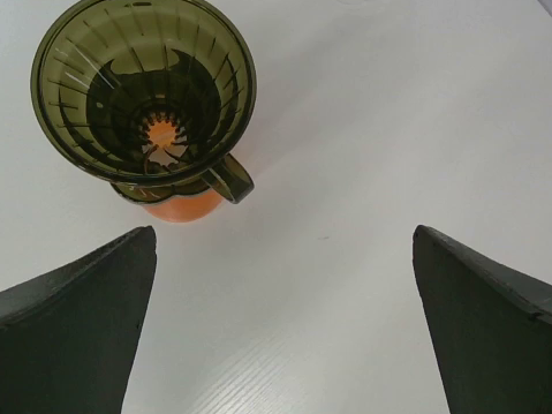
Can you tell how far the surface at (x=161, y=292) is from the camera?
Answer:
Depth: 0.40 meters.
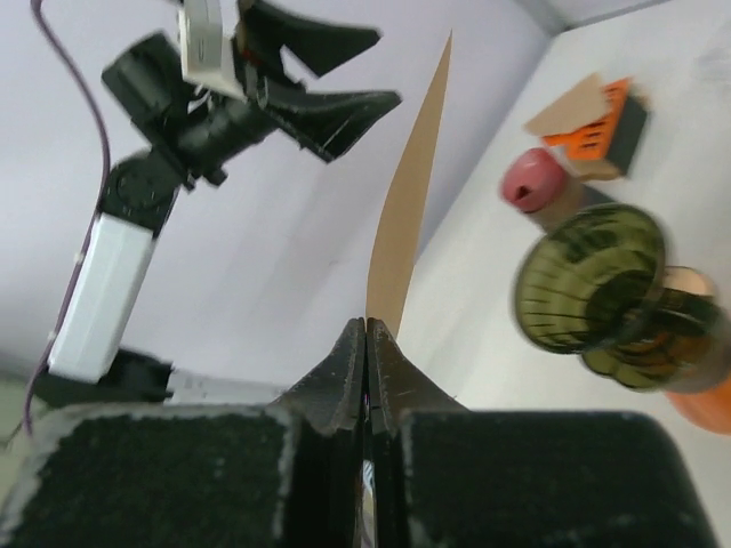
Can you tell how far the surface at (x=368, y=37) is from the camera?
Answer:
Depth: 0.41 meters.
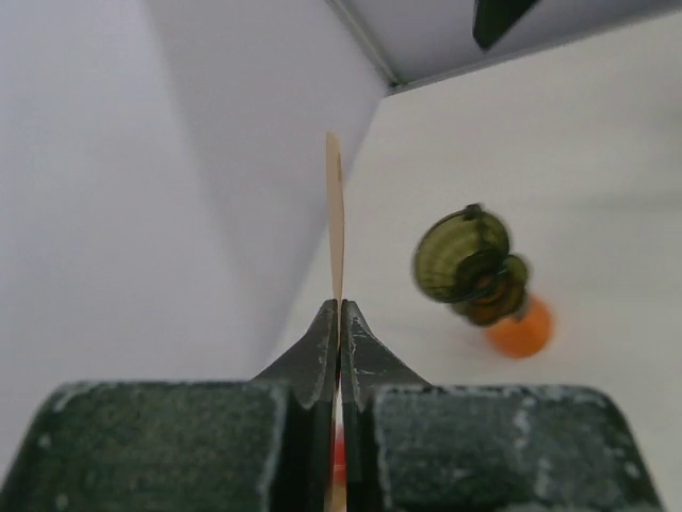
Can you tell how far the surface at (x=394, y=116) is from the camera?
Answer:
Depth: 0.97 meters.
